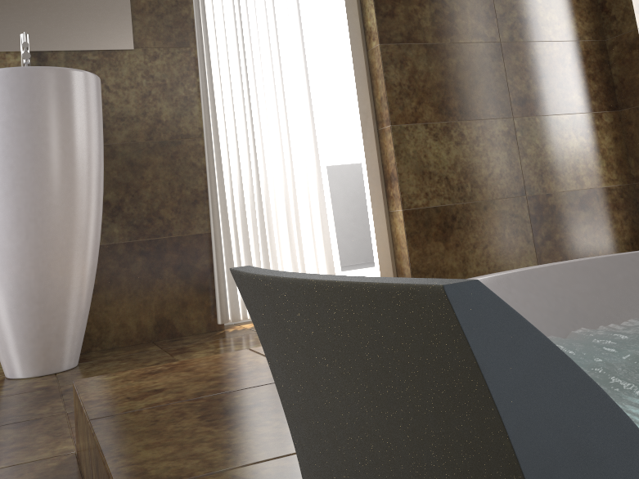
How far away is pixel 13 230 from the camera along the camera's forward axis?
203 centimetres

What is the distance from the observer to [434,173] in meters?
3.05

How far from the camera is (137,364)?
7.09 feet

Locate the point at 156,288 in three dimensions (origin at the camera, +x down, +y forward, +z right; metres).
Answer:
(0.17, 2.60, -0.58)

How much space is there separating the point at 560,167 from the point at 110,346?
2.12m

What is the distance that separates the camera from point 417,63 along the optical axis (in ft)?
9.96

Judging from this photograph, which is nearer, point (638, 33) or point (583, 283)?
point (583, 283)

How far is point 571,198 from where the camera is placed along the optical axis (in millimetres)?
3326

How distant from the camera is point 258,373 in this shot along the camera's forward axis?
1229 millimetres

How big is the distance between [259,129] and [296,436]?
86.8 inches

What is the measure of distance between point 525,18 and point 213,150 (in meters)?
1.67

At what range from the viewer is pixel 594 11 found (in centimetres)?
343

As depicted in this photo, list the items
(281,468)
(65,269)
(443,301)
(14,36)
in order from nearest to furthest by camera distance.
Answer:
1. (443,301)
2. (281,468)
3. (65,269)
4. (14,36)

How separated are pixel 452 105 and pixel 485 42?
37 cm

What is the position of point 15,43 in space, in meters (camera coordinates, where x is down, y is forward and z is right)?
(-0.69, 2.39, -1.08)

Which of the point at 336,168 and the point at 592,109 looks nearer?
the point at 592,109

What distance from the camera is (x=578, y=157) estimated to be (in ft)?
11.0

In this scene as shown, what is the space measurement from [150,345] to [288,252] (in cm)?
60

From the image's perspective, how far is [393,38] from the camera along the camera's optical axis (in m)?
2.99

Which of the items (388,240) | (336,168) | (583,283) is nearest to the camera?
(583,283)

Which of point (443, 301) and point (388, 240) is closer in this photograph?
point (443, 301)

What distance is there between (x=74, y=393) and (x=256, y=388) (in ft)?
1.25

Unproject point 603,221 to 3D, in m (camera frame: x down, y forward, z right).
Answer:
(-0.09, 3.39, 1.32)
